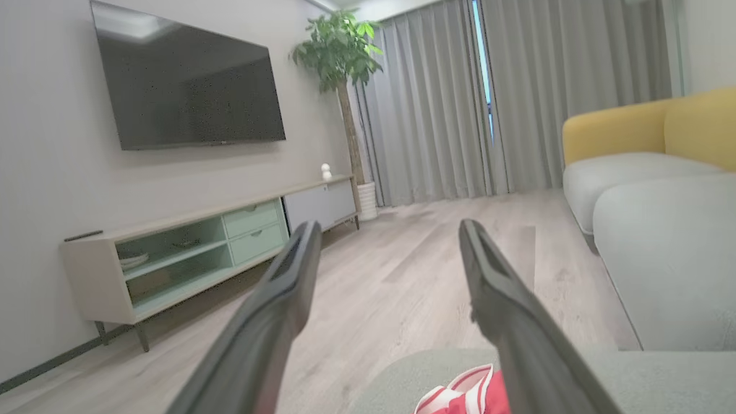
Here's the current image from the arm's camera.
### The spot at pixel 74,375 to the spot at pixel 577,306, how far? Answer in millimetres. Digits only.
1946

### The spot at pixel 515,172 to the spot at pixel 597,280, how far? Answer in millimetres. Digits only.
2313

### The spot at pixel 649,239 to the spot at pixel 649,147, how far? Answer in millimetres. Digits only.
1955

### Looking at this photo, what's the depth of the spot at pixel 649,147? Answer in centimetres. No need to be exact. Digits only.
224

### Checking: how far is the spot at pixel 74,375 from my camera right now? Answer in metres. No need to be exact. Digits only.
1.43

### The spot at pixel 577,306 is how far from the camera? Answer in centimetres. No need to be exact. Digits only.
119

